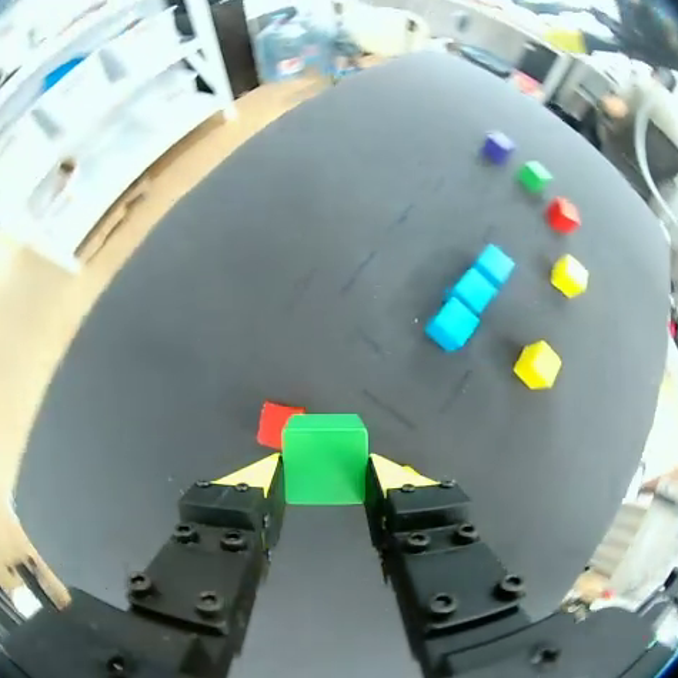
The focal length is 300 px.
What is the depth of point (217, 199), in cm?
28.6
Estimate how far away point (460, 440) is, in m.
0.23
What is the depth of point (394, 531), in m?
0.07
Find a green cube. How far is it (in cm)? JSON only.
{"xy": [324, 456], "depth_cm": 10.3}
